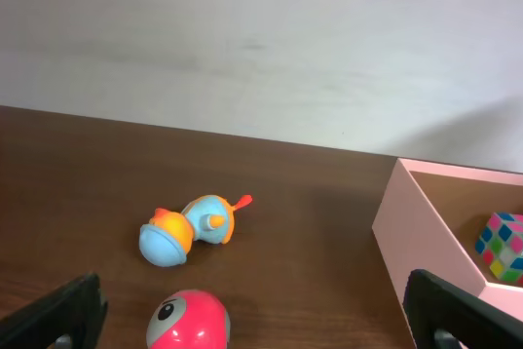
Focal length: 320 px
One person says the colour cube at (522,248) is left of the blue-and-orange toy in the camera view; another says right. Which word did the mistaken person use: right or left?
left
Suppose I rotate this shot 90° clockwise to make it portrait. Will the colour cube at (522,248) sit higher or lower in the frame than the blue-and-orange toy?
lower
